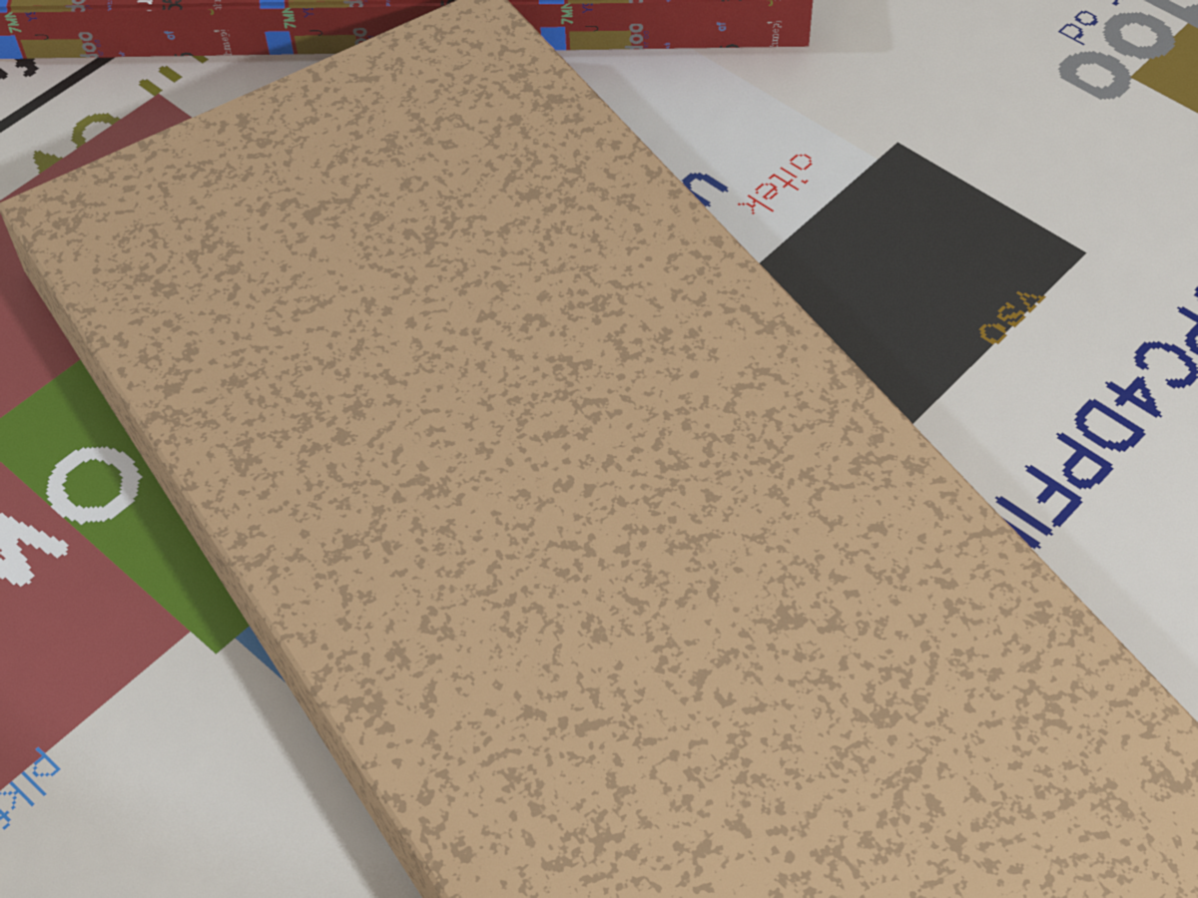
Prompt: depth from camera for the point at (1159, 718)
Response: 30.8 centimetres

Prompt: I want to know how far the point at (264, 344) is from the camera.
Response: 35.9 centimetres

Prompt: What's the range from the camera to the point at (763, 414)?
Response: 34.7 centimetres

